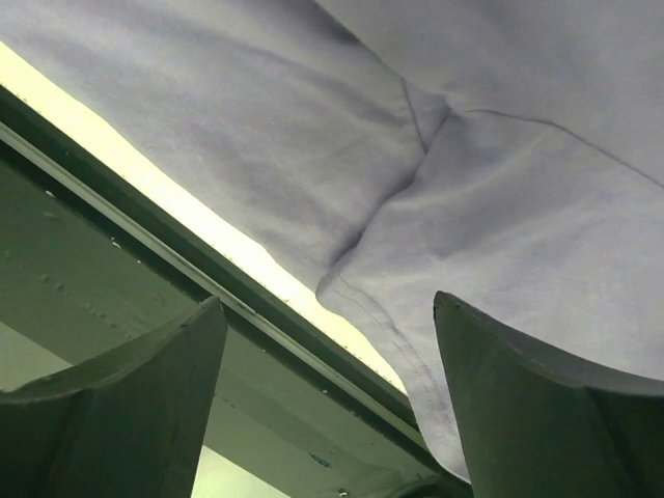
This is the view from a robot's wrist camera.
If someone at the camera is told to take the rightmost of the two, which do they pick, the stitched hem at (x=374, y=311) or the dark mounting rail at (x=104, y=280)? the stitched hem
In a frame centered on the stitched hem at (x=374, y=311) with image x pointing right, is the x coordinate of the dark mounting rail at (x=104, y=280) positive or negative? negative
